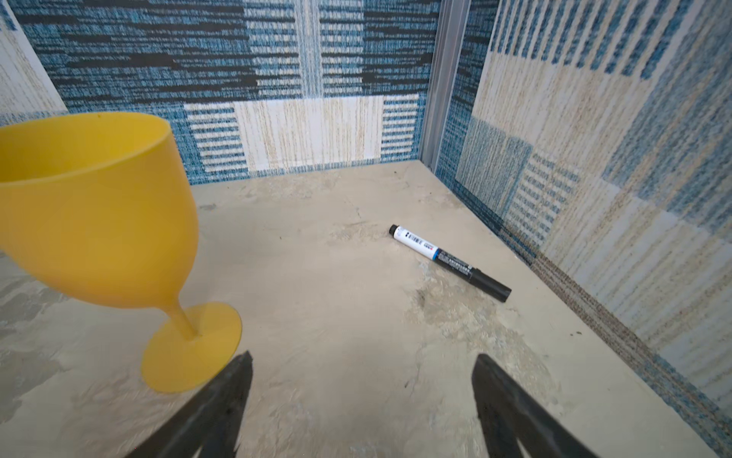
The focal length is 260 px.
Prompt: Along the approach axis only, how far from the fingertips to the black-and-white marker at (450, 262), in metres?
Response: 0.178 m

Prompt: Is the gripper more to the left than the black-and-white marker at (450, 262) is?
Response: Yes

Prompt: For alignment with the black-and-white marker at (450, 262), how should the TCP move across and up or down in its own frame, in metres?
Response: 0.096 m right, then 0.072 m down

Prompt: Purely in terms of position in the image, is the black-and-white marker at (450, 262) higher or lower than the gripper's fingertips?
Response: Higher

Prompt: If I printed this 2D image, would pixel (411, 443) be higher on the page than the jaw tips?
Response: No

